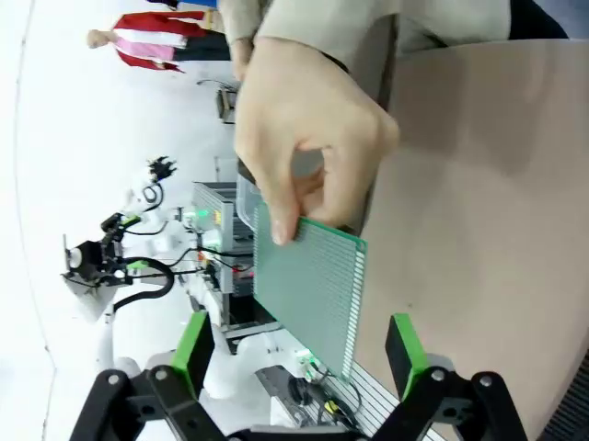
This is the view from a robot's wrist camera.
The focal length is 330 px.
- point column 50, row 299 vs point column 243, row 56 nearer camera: point column 243, row 56
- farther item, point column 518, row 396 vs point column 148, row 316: point column 148, row 316
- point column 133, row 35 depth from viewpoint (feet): 6
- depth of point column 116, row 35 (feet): 6
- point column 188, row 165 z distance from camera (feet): 10
